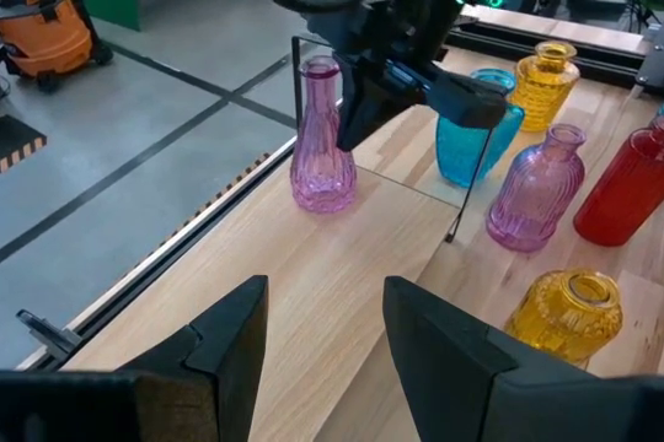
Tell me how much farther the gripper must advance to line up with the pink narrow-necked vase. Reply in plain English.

Around 29.3 cm to go.

